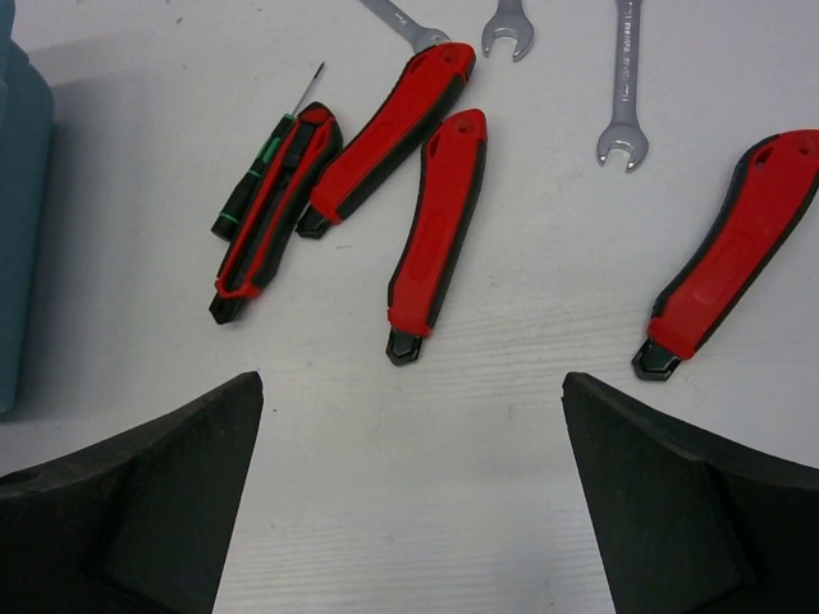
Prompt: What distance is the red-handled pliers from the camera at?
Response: about 29.1 centimeters

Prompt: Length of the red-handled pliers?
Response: about 15.7 centimeters

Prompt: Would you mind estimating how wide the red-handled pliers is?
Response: about 3.1 centimeters

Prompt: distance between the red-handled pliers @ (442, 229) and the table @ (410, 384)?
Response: about 9.1 centimeters

